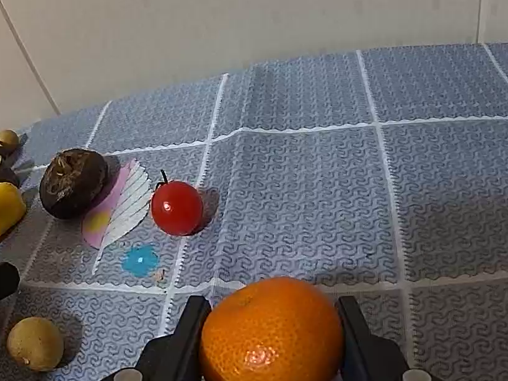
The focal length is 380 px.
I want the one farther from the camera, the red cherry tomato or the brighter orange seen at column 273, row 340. the red cherry tomato
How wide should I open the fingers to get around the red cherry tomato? 2.6cm
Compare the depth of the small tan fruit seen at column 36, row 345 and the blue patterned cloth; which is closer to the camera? the small tan fruit
